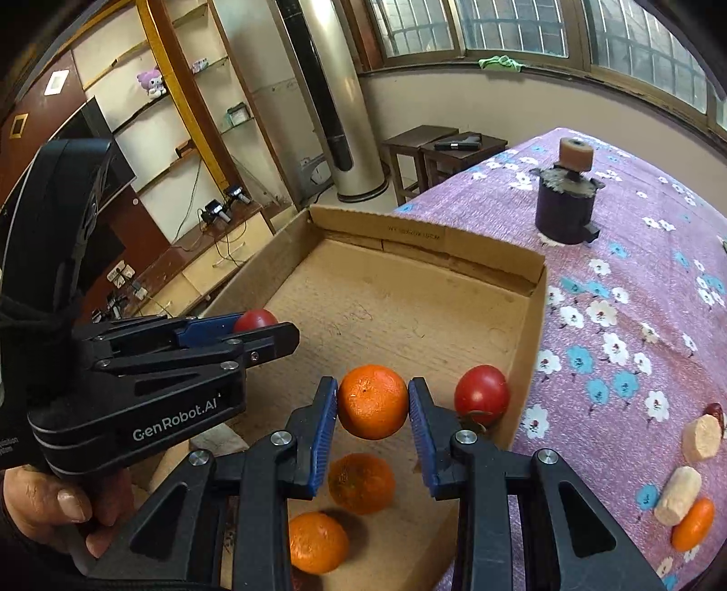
deeper object, the surface at (399, 351) vs the surface at (346, 253): the surface at (346, 253)
measured distance the surface at (346, 253) to the surface at (513, 215): 17 cm
depth of the surface at (513, 215): 24 cm
